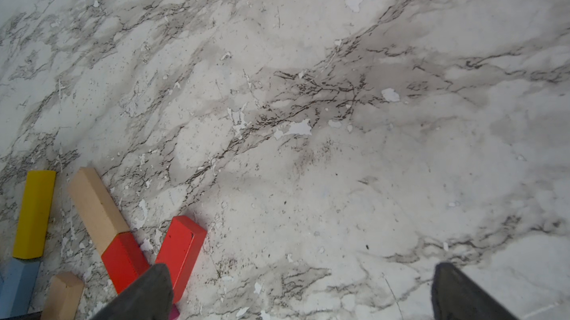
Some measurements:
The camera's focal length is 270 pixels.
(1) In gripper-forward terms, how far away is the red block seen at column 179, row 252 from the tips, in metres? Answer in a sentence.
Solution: The gripper's remaining advance to be level with the red block seen at column 179, row 252 is 0.093 metres.
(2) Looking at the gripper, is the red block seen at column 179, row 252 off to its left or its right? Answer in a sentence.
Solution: To reach the red block seen at column 179, row 252, the hand has to go left.
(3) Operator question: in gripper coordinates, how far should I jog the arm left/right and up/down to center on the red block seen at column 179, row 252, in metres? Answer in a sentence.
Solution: Aligning the claw with the red block seen at column 179, row 252 in the gripper's own frame takes 0.097 metres to the left and 0.098 metres down.
